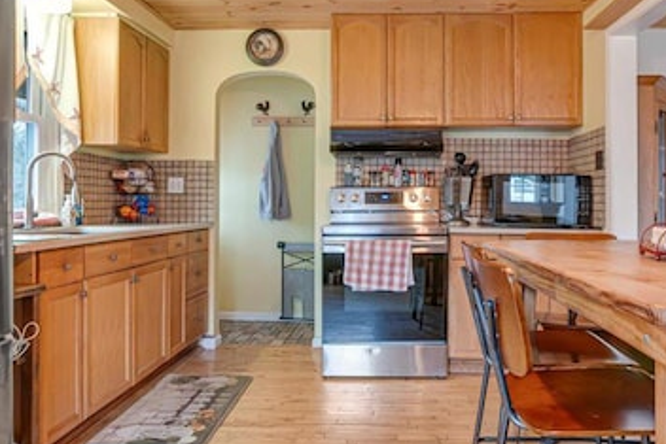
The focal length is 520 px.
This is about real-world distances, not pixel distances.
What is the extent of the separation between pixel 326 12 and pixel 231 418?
247 centimetres

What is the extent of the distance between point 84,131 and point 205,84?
953mm

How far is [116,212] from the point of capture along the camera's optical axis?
3677 mm

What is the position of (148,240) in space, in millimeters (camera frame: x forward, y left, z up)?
(2888, 976, -92)

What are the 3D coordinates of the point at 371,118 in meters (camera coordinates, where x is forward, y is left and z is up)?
(3.35, -0.27, 0.69)

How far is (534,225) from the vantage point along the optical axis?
3.17m

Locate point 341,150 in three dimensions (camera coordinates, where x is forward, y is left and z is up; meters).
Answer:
(3.54, -0.07, 0.50)

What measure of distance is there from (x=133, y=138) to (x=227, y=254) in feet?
5.54

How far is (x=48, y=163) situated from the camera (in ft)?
9.80

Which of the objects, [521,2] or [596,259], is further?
[521,2]

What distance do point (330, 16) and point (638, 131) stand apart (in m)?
2.15

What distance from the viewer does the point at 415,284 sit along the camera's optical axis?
3.05m

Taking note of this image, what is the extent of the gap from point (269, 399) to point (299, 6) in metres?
2.35

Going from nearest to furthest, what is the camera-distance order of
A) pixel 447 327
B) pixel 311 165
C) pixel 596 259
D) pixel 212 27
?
1. pixel 596 259
2. pixel 447 327
3. pixel 212 27
4. pixel 311 165

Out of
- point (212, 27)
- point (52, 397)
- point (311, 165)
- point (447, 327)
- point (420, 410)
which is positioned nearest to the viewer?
point (52, 397)

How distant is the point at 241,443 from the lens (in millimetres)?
2319

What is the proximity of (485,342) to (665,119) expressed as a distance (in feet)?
9.55

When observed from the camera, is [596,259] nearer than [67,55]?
Yes

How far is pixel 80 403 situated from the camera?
229cm

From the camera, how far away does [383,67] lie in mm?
3332

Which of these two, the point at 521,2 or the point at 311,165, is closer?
the point at 521,2

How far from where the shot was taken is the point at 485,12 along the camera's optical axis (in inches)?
127

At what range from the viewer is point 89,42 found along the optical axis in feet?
10.2
